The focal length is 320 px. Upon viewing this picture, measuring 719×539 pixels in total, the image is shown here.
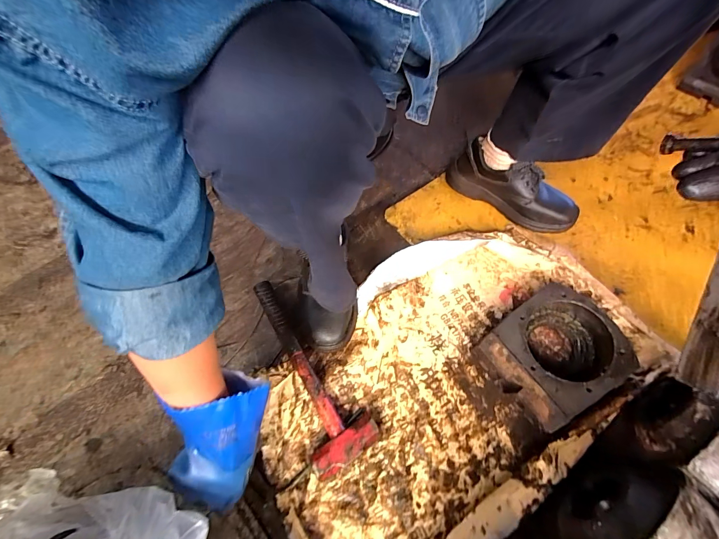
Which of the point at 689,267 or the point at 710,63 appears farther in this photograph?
the point at 710,63

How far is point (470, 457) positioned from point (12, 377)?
0.785 metres

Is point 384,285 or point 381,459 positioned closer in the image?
point 381,459

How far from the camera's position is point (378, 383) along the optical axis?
21.32 inches

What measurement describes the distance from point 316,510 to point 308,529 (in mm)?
24

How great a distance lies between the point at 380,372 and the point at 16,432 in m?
0.603

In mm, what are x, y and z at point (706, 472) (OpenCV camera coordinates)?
(354, 207, 331)

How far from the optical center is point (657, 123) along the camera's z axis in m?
0.815

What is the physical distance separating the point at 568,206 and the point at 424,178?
0.297 m

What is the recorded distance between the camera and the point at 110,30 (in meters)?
0.140

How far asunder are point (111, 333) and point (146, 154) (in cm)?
15.7

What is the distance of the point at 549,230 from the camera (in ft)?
2.168

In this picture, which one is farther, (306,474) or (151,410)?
(151,410)

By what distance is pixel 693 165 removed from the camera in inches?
12.01

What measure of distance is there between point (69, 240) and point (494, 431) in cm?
57.4

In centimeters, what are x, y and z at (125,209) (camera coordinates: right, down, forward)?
(-15.9, -4.1, 22.2)

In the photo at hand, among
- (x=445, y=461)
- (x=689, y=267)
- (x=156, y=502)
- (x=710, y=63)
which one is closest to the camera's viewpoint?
(x=156, y=502)

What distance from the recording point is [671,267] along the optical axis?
2.050 feet

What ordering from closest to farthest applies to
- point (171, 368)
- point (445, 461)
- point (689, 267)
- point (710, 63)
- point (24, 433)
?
point (171, 368) < point (445, 461) < point (24, 433) < point (689, 267) < point (710, 63)

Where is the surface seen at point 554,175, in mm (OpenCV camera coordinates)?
(452, -217, 752)

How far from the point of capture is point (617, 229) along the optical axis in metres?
0.666

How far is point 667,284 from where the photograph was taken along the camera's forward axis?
2.004ft

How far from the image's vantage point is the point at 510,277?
59.7cm
